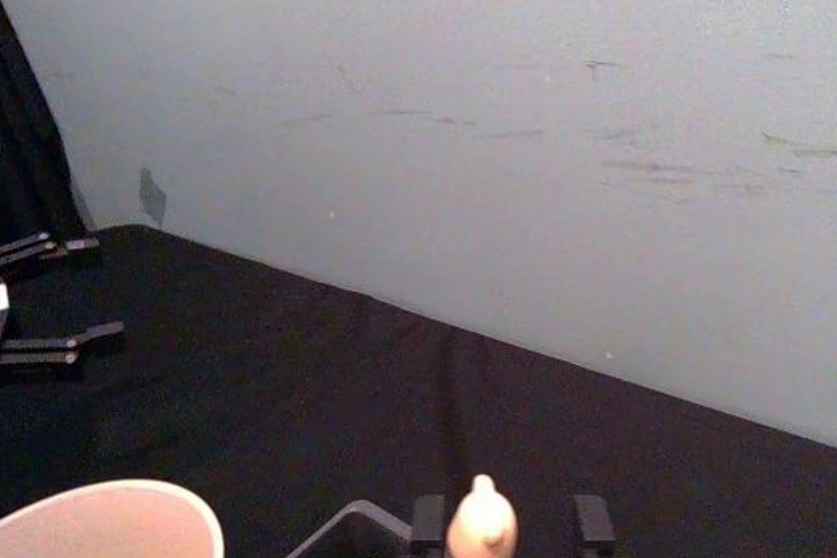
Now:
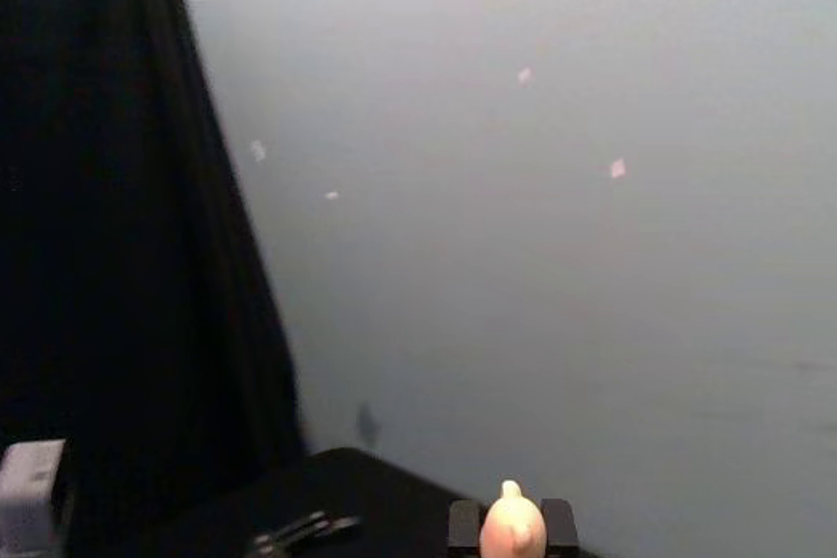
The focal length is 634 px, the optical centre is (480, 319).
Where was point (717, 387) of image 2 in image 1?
[510, 100]
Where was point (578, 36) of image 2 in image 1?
out of view
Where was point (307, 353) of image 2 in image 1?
[71, 113]
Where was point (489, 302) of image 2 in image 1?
[272, 20]
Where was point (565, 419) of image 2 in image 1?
[359, 158]
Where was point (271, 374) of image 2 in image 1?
[28, 139]
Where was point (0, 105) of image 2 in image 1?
out of view
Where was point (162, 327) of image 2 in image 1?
out of view
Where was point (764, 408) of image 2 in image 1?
[554, 119]
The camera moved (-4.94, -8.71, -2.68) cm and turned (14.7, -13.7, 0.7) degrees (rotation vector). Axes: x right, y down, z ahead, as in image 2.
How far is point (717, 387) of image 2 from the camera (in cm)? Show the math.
Match in image 1: (510, 100)
Lens distortion: small
With the camera's turn undone = (510, 100) rotated by (-14.7, 13.7, -0.7) degrees = (660, 265)
Disparity in y = 265 − 387 = -122 px
Pixels from centre = 265 − 319 = -54 px
Depth = (focal length × move down − pixels from centre × move ahead) ÷ disparity = (634 × (-8.71) − (-54) × (-2.68)) ÷ (-122) = (-5522.14 − 144.72) ÷ (-122) = -5666.86 ÷ (-122) = 46.4 cm
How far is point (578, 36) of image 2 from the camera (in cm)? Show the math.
Match in image 1: out of view, so can't triangulate
Depth by eye ≈ 46.2 cm
